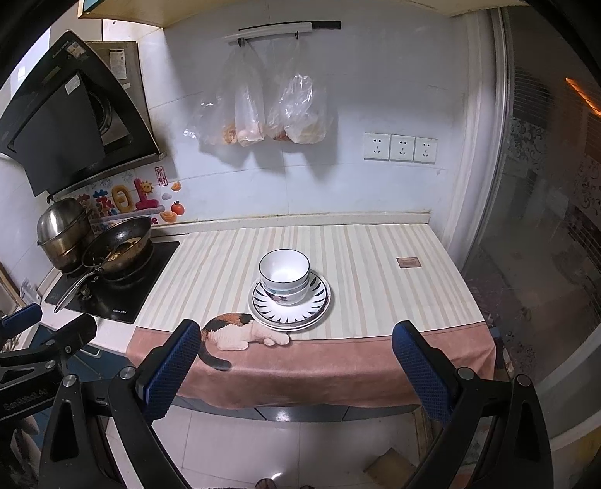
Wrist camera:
1. In this image, which is closer: the point at <395, 386> or the point at <178, 213>?
the point at <395, 386>
2. Is the bowls near <285, 275> at less than 39 inches from the camera?
yes
3. Along the optical axis, what's the offset from the point at <300, 370> to the point at <198, 235> (inches)?
approximately 17 inches
4. From the viewpoint of this shot, is the point at <208, 288> under 20 inches away?
no
